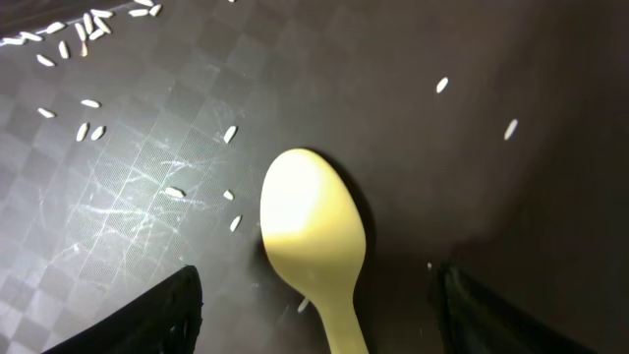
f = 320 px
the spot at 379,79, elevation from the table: 0 mm.
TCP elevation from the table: 24 mm.
